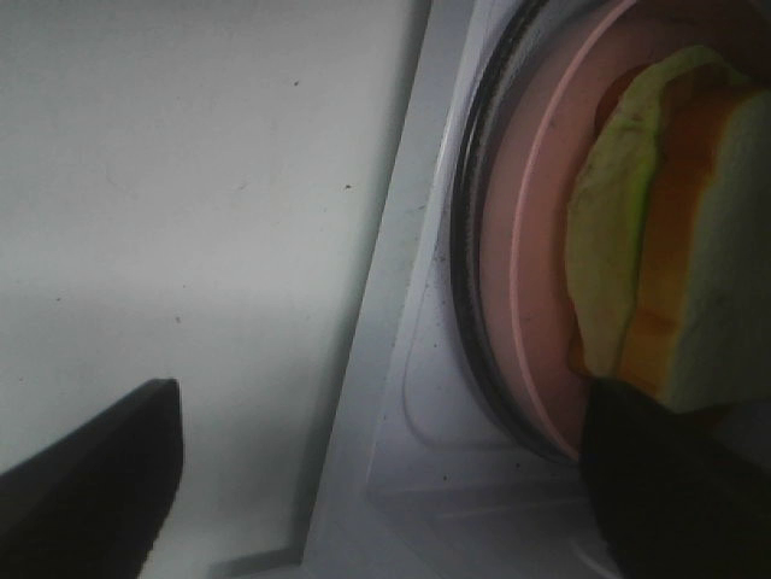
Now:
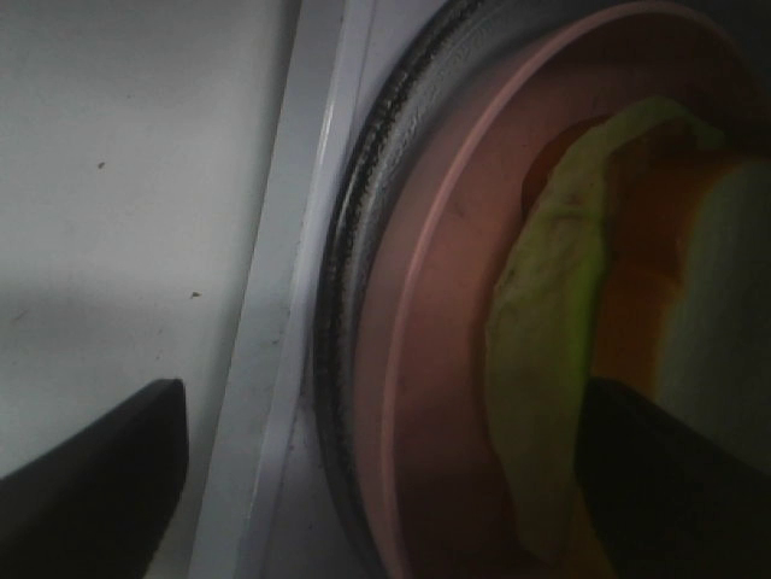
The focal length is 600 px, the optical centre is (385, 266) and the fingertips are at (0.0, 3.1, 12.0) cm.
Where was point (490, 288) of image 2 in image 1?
[573, 178]
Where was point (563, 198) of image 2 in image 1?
[629, 115]
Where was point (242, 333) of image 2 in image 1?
[389, 210]
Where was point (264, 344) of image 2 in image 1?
[410, 210]
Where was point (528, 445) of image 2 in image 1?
[594, 294]
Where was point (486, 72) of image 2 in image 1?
[575, 23]
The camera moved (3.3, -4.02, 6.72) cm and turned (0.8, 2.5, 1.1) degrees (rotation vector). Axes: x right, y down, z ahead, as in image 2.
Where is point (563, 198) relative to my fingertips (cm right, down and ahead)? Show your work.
Same point in image 1: (629, 115)
Lens distortion: small
Without the rotation = (629, 115) rotated by (-0.8, -2.5, -1.1) degrees = (595, 122)
Parallax in y = 122 - 198 = -76 px
Pixels from centre = 122 - 266 = -144 px
Depth = (focal length × move down - pixels from centre × move ahead) / parallax = (600 × (-4.02) - (-144) × 6.72) / (-76) = (-2412 - (-967.68)) / (-76) = -1444.32 / (-76) = 19.0 cm
Right of the camera = (x - centre x) × depth / focal length = (563 - 385) × 19.0 / 600 = 5.6 cm
Down from the camera = (y - centre y) × depth / focal length = (198 - 266) × 19.0 / 600 = -2.2 cm
Offset = (right, down, depth) - fingertips = (5.6, -2.2, 19.0) - (0.0, 3.1, 12.0) = (5.6, -5.3, 7.0) cm
Between the fingers? no
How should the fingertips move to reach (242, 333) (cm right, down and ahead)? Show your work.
Same point in image 1: (389, 210)
Lens distortion: small
Without the rotation = (389, 210) rotated by (-0.8, -2.5, -1.1) degrees = (362, 219)
Parallax in x = 362 - 242 = 120 px
Pixels from centre = 362 - 385 = -23 px
Depth = (focal length × move right - pixels from centre × move ahead) / parallax = (600 × 3.3 - (-23) × 6.72) / 120 = (1980 - (-154.56)) / 120 = 2134.56 / 120 = 17.8 cm
Right of the camera = (x - centre x) × depth / focal length = (242 - 385) × 17.8 / 600 = -4.2 cm
Down from the camera = (y - centre y) × depth / focal length = (333 - 266) × 17.8 / 600 = 2.0 cm
Offset = (right, down, depth) - fingertips = (-4.2, 2.0, 17.8) - (0.0, 3.1, 12.0) = (-4.2, -1.1, 5.8) cm
Between the fingers? no
